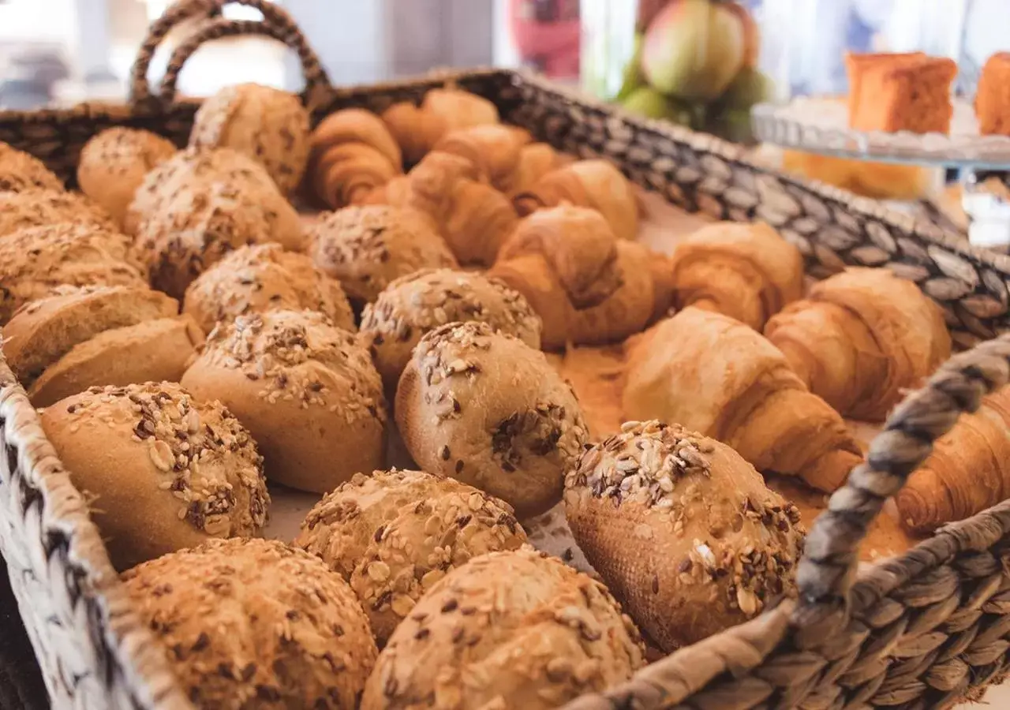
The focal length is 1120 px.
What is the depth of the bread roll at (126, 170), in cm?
69.8
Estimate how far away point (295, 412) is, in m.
0.44
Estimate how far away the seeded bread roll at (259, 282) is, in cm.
50.4
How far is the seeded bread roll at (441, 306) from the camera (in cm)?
48.3
